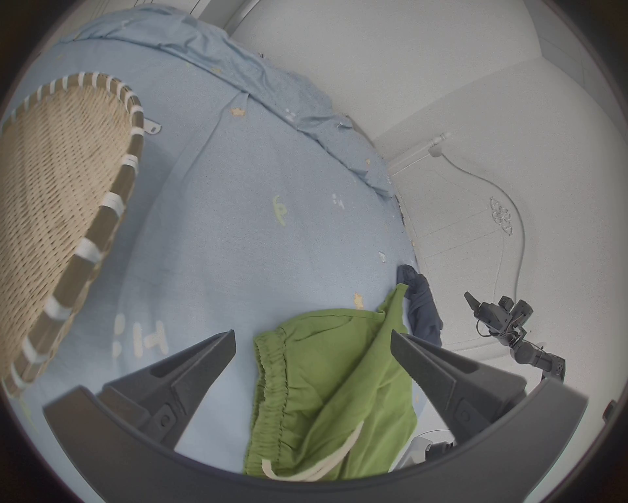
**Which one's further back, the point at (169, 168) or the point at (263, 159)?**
The point at (263, 159).

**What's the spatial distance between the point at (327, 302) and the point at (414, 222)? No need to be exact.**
99 centimetres.

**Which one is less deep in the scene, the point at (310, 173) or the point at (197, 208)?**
The point at (197, 208).

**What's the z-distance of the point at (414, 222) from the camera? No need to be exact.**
98 centimetres.

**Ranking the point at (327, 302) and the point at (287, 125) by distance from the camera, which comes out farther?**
The point at (287, 125).

